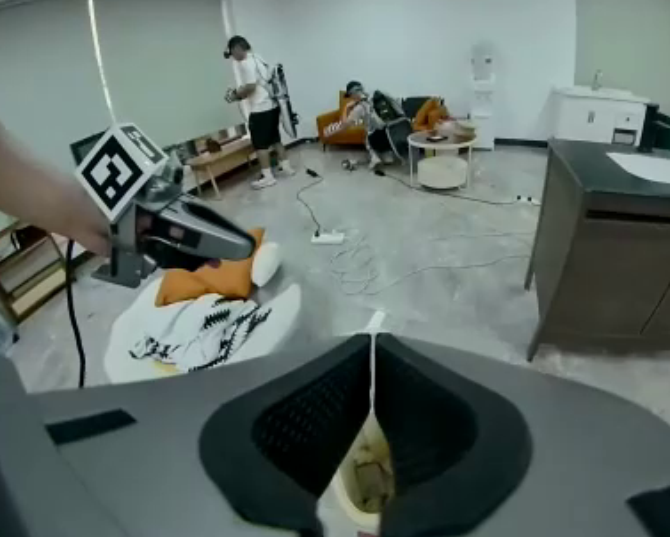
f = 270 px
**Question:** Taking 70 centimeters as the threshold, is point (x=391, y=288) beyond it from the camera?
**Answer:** Yes.

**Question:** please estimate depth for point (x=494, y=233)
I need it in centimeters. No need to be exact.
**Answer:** Roughly 154 centimeters.

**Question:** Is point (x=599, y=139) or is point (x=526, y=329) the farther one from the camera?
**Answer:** Point (x=599, y=139).

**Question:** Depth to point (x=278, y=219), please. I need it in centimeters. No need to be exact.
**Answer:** Roughly 225 centimeters.

